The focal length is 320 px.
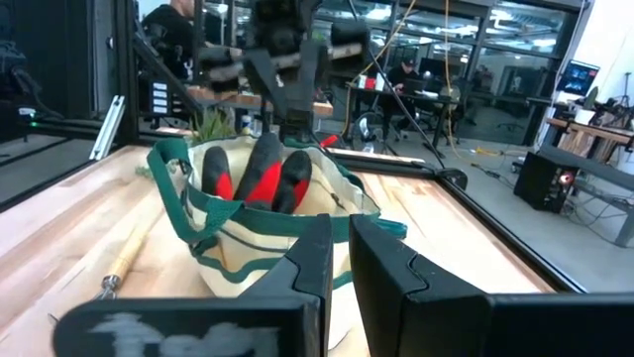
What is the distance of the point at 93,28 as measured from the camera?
319.6cm

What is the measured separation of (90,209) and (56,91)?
3.363 meters

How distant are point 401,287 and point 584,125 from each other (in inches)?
153.75

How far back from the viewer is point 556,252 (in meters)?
2.333

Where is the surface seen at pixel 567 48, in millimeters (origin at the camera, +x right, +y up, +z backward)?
(3435, 1748, -4368)

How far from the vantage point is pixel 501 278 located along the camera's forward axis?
437 mm

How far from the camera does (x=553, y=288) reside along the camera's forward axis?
427 millimetres

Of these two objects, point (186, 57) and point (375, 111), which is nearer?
point (186, 57)

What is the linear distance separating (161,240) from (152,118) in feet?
1.444

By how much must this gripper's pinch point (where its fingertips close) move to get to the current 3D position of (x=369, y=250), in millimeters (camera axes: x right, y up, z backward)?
(3, 0, 28)

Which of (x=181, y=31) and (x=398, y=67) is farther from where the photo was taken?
(x=398, y=67)

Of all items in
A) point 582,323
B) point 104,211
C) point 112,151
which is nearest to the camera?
point 582,323

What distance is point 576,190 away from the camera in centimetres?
315.2

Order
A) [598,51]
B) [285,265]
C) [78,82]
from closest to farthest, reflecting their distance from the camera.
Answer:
[285,265], [78,82], [598,51]

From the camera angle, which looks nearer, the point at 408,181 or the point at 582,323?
the point at 582,323

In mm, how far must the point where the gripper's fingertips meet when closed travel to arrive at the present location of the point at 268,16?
289

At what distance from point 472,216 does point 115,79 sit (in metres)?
0.774

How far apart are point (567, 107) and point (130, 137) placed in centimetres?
403.1

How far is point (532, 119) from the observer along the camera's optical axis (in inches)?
181.59

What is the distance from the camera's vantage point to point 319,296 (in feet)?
0.199

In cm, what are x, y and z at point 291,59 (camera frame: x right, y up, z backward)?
(-2.5, 12.6, -34.8)

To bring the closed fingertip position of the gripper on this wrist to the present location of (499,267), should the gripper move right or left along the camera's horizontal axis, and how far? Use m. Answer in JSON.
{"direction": "right", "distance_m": 0.254}

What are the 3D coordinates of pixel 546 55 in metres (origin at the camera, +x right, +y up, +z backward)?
(3.177, 1.667, -4.405)

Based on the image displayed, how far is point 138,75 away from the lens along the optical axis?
689 millimetres

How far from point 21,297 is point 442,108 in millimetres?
4522

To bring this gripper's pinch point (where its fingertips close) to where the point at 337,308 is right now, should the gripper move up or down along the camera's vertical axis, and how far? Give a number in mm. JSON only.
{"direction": "down", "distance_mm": 120}

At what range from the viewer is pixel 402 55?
4373mm
